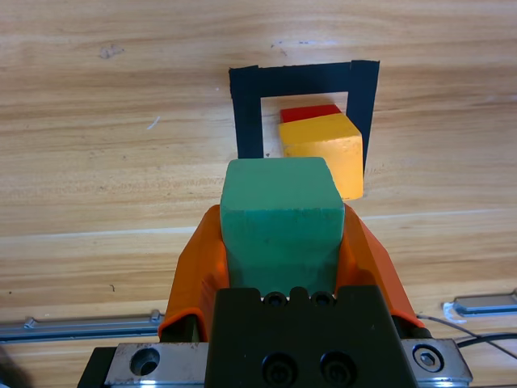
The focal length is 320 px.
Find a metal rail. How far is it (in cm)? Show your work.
Position in the image: (77, 327)
Opposite edges: (81, 318), (82, 339)
Apparent size = sqrt((82 - 81)^2 + (339 - 318)^2) = 21 px
Real size ≈ 2.1 cm
Depth = focal length * real size / apparent size = 320 * 2.1 / 21 = 32.0 cm
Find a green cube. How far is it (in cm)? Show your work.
Position in the image: (280, 219)
Opposite edges: (222, 228), (344, 224)
Apparent size = sqrt((344 - 222)^2 + (228 - 224)^2) = 122 px
Real size ≈ 4.0 cm
Depth = focal length * real size / apparent size = 320 * 4.0 / 122 = 10.5 cm
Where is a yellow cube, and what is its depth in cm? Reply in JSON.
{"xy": [323, 149], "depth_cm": 16.1}
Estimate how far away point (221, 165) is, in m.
0.252
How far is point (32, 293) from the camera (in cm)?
32.0
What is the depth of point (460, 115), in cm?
23.7
